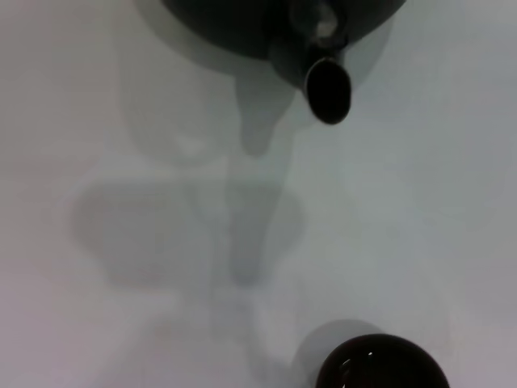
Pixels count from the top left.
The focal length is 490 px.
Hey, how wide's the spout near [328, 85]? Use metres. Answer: Probably around 0.013 m.
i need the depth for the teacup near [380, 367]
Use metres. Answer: The teacup near [380, 367] sits about 0.193 m away.
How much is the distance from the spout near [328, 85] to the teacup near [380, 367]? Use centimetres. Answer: approx 11.5 cm
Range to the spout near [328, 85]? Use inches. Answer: Roughly 5.6 in.
